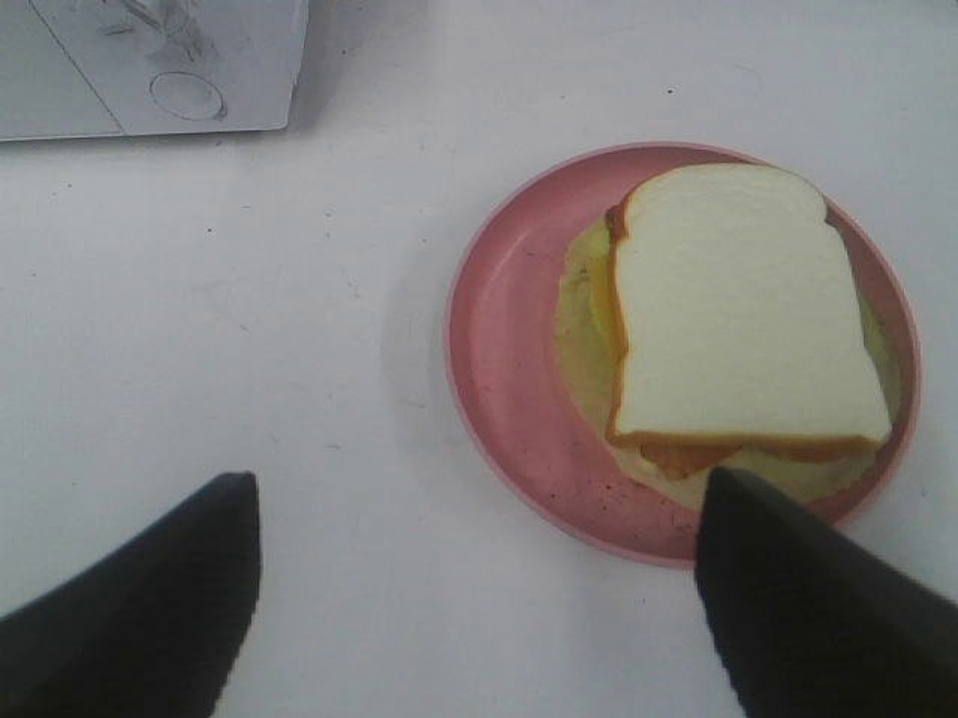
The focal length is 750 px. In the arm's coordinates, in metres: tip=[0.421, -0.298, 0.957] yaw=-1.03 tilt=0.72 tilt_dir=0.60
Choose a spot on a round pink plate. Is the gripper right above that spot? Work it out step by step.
Round pink plate: at (502, 361)
Where the gripper would land: (493, 577)
Error right in the image ≈ 0.005 m
Error up in the image ≈ 0.100 m
Image right, in the arm's axes = (cos(yaw), sin(yaw)) = (cos(-1.03), sin(-1.03)) = (0.515, -0.857)
Image up, in the arm's axes = (-sin(yaw), cos(yaw)) = (0.857, 0.515)
Move = error right · image right + error up · image up = 0.005 · (0.515, -0.857) + 0.100 · (0.857, 0.515) = (0.088, 0.047) m
Goal = tip + move = (0.421, -0.298) + (0.088, 0.047) = (0.509, -0.251) m
Length of the move = √(0.088² + 0.047²) = 0.100 m
Lined up (within 0.02 m)? 0.100 ≥ 0.02, so no
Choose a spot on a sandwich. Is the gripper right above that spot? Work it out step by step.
Sandwich: at (741, 337)
Where the gripper would land: (493, 577)
Error right in the image ≈ 0.104 m
Error up in the image ≈ 0.092 m
Image right, in the arm's axes = (cos(yaw), sin(yaw)) = (cos(-1.03), sin(-1.03)) = (0.515, -0.857)
Image up, in the arm's axes = (-sin(yaw), cos(yaw)) = (0.857, 0.515)
Move = error right · image right + error up · image up = 0.104 · (0.515, -0.857) + 0.092 · (0.857, 0.515) = (0.132, -0.042) m
Goal = tip + move = (0.421, -0.298) + (0.132, -0.042) = (0.553, -0.340) m
Length of the move = √(0.132² + (-0.042)²) = 0.139 m
Lined up (within 0.02 m)? 0.139 ≥ 0.02, so no
